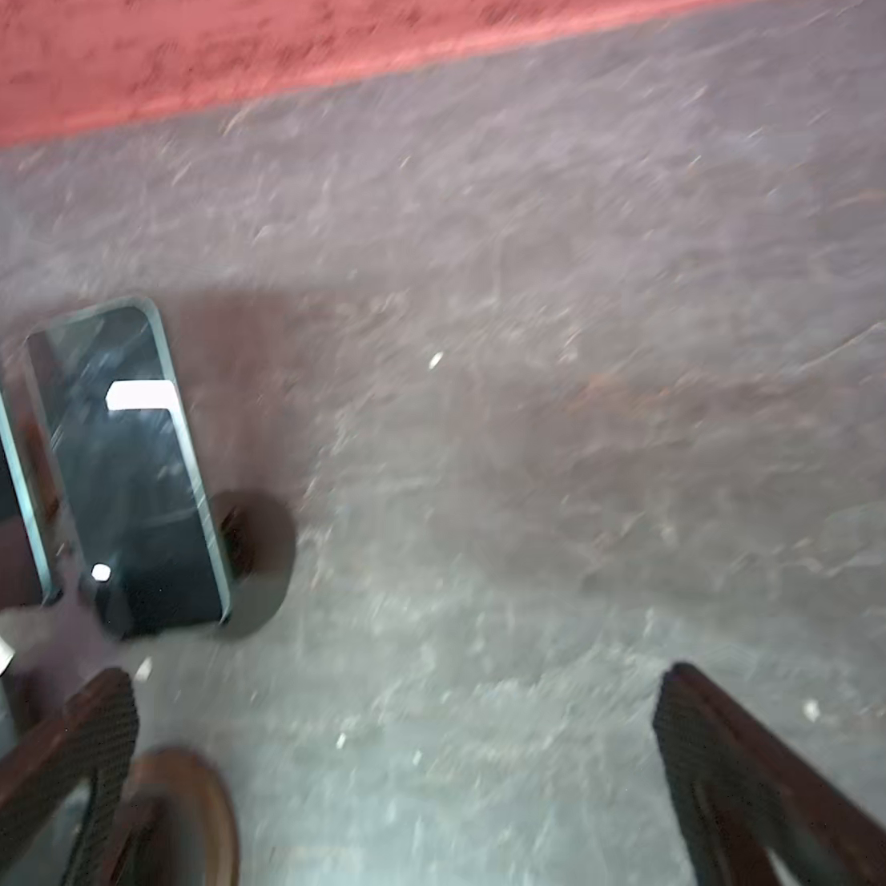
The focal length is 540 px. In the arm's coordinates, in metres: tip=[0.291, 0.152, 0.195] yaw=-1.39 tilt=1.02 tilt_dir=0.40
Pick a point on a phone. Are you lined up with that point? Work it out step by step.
Phone: at (154, 583)
Spot straight below the gripper: (516, 710)
Gap right in the picture ≈ -0.154 m
Gap up in the picture ≈ 0.049 m
Picture right, in the arm's axes = (cos(yaw), sin(yaw)) = (cos(-1.39), sin(-1.39)) = (0.180, -0.984)
Picture up, in the arm's axes = (-sin(yaw), cos(yaw)) = (0.984, 0.180)
Move = gap right × picture right + gap up × picture up = -0.154 × (0.180, -0.984) + 0.049 × (0.984, 0.180) = (0.020, 0.160) m
Goal = tip + move = (0.291, 0.152) + (0.020, 0.160) = (0.311, 0.312) m
Length of the move = √(0.020² + 0.160²) = 0.161 m
Lined up (within 0.02 m)? 0.161 ≥ 0.02, so no
